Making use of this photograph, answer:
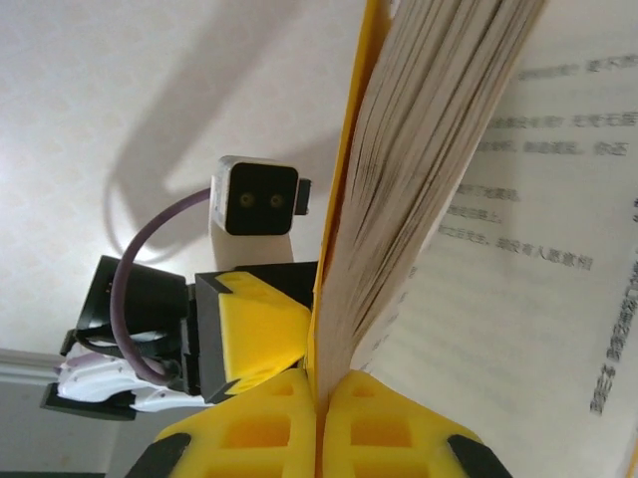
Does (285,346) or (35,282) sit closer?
(285,346)

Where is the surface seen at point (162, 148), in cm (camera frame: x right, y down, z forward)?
(-26.2, -15.7, 65.7)

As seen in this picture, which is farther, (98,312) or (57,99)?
(57,99)

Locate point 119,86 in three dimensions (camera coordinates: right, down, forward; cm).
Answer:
(-31.2, -24.4, 60.8)

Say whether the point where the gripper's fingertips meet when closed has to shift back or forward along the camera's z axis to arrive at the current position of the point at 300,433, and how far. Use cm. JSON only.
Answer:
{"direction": "back", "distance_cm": 2.9}

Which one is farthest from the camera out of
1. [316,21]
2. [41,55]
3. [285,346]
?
[316,21]

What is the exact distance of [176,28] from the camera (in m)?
0.606

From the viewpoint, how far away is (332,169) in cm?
75.6

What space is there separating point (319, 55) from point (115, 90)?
0.340 metres

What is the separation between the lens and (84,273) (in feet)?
2.261

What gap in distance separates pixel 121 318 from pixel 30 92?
1.740ft

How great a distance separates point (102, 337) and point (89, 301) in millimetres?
28

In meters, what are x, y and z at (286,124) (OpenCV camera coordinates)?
(-0.058, -0.211, 0.704)

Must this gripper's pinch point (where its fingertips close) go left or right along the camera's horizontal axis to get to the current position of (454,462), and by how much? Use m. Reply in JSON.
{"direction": "right", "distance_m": 0.019}

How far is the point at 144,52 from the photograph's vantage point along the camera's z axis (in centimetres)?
60.4

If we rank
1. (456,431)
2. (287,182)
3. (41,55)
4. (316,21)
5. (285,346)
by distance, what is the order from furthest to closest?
(316,21), (41,55), (287,182), (285,346), (456,431)

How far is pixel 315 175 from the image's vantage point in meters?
0.752

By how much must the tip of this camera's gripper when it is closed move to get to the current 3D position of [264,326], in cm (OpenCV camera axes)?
(-2.1, -0.5, 5.1)

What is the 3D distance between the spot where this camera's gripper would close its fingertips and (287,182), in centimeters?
15.3

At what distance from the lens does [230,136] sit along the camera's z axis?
683mm

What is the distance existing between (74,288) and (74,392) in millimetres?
330

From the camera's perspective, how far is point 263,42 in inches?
25.54

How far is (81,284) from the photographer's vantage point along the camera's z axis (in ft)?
2.276

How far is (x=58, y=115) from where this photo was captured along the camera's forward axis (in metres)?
0.599

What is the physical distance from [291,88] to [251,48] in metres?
0.091

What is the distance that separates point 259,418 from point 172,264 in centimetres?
68.7
